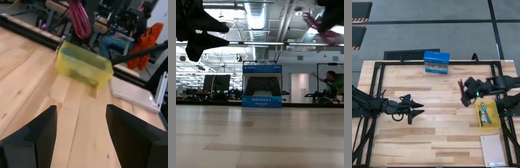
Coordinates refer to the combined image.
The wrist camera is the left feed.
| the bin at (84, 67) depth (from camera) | 47.1 centimetres |
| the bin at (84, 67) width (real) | 18.3 centimetres |
